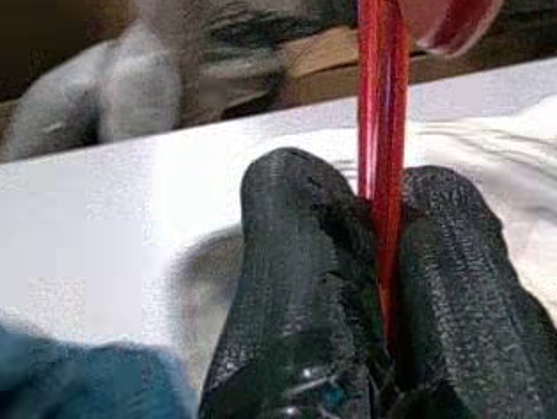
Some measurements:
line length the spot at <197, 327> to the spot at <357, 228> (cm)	16.1
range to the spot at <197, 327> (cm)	23.2
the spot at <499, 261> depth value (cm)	7.4
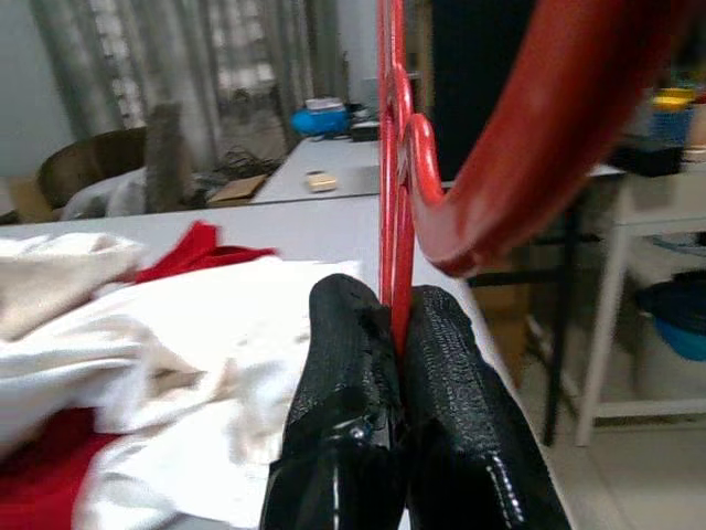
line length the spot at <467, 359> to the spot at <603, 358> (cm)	115.9
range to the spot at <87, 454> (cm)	28.4
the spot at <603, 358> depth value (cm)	105.4
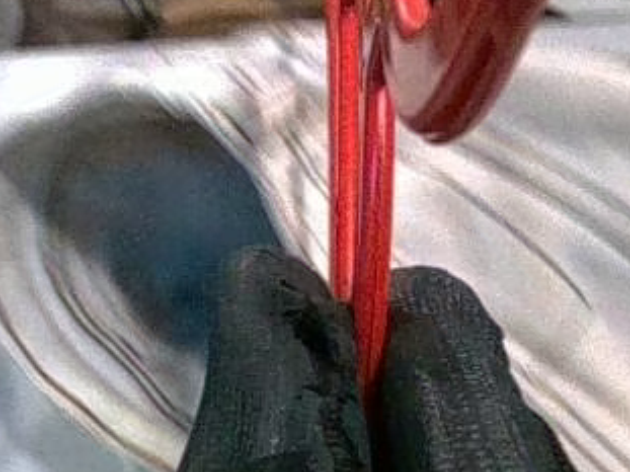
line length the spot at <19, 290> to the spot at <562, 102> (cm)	16.5
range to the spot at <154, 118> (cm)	21.5
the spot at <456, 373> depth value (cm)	7.2
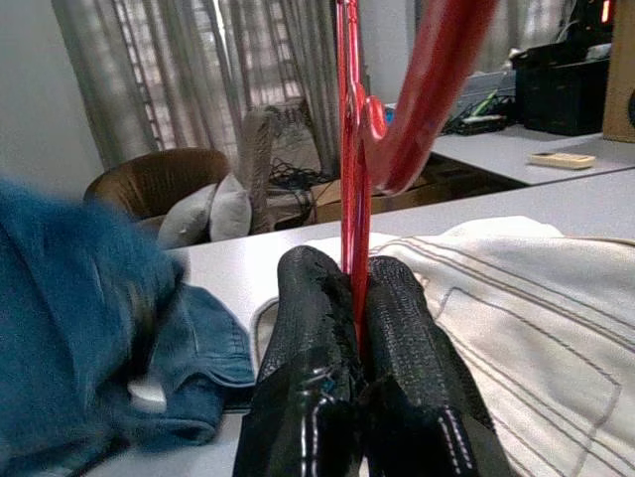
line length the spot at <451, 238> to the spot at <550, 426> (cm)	9.9
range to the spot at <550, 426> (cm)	16.9
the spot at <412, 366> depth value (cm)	6.1
